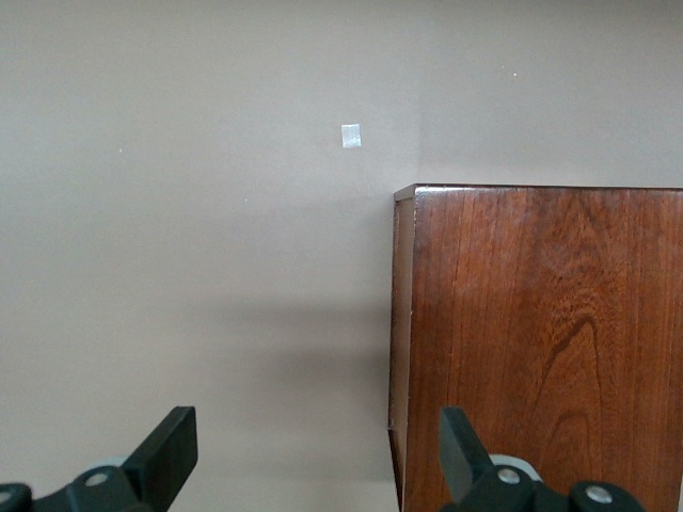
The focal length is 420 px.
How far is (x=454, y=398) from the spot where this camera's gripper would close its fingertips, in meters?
0.246

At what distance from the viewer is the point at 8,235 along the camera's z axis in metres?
0.575

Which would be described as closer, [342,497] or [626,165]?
[626,165]

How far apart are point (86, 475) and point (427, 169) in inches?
20.27

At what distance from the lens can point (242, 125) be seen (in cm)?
55.1

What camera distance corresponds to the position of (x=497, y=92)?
1.777 feet

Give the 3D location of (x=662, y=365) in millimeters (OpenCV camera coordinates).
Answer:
(285, 94, 368)

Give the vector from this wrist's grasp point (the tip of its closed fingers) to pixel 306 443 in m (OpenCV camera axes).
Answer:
(-0.045, 0.205, 0.438)

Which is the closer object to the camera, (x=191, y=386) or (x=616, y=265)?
(x=616, y=265)

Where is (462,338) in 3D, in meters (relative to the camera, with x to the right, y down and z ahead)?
(0.105, 0.070, 0.369)

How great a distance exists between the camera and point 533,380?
1.220 ft

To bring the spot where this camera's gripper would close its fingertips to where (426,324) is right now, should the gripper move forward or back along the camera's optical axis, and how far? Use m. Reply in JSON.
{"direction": "forward", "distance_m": 0.203}

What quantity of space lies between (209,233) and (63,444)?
0.390 m

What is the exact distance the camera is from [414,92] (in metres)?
0.543

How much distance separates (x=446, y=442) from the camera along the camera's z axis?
14.0 centimetres

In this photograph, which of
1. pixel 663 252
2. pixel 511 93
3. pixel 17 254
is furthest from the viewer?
pixel 17 254

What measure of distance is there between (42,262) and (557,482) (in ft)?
2.255

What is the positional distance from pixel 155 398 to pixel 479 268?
49.9 centimetres

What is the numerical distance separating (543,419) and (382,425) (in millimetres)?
271

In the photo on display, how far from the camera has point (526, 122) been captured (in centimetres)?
54.6

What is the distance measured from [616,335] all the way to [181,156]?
54.2 centimetres

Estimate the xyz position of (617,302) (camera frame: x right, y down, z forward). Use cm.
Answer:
(24.0, 3.7, 36.2)

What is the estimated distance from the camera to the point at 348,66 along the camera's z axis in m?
0.540

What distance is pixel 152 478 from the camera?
118 mm

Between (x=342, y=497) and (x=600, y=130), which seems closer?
(x=600, y=130)

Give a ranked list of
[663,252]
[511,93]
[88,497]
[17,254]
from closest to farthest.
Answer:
[88,497] → [663,252] → [511,93] → [17,254]

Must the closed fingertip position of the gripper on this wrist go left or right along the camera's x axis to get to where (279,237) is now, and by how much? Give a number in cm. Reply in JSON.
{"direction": "left", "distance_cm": 8.0}
